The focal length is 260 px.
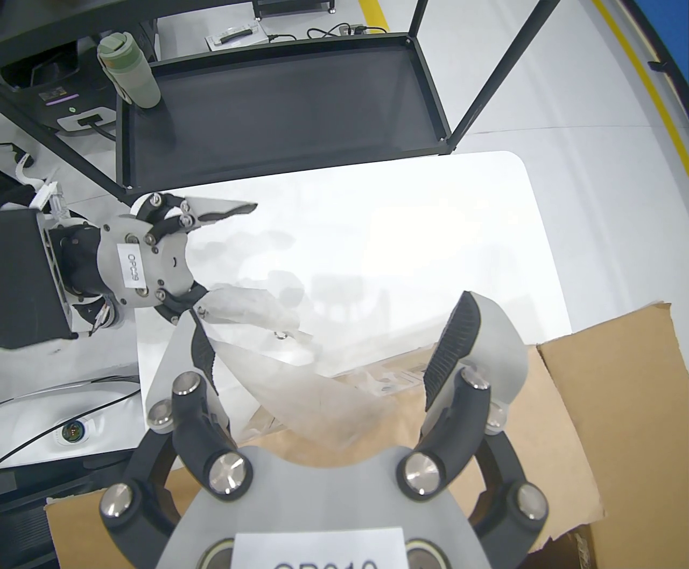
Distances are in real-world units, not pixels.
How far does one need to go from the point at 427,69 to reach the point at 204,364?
2.797ft

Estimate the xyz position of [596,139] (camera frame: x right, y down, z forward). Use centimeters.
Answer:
(129.4, -75.0, 110.4)

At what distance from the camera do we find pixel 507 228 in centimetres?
37.3

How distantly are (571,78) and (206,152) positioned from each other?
1819 millimetres

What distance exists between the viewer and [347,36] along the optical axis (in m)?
0.656

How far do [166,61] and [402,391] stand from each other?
0.916 metres

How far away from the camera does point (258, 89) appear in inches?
24.41

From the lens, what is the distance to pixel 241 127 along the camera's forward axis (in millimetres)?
601

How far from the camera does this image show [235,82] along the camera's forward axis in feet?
2.037

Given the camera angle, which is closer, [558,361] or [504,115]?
[558,361]

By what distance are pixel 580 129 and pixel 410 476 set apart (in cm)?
178.9

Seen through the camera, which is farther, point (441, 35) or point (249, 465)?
point (441, 35)

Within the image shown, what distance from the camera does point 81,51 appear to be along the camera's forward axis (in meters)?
0.713

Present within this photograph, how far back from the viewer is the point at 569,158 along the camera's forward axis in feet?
3.519

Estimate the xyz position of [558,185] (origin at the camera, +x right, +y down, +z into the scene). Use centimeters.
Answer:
(99.3, -46.9, 104.7)

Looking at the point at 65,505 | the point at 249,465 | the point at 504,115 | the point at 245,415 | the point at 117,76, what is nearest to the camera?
the point at 249,465

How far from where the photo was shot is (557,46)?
1.175 metres
